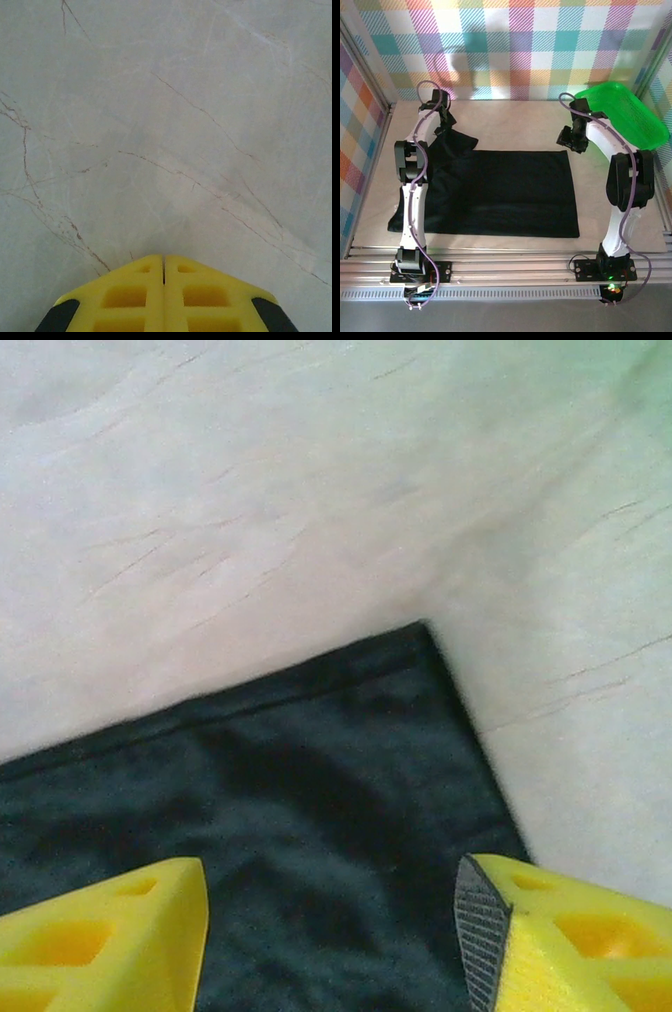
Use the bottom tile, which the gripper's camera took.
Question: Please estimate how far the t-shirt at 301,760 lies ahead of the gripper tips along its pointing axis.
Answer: 79 mm along the approach axis.

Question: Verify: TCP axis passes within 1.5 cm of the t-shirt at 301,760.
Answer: No

